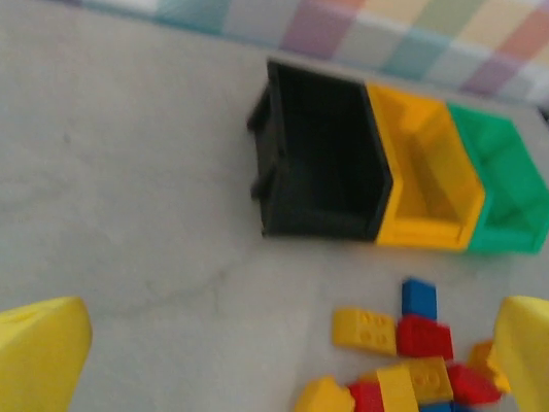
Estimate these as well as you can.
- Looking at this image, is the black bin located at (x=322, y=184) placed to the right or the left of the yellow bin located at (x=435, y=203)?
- left
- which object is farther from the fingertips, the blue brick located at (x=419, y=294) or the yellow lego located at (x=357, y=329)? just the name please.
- the blue brick
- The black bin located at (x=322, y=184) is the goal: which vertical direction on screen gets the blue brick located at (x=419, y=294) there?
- up
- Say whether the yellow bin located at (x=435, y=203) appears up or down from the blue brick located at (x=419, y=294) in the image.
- up
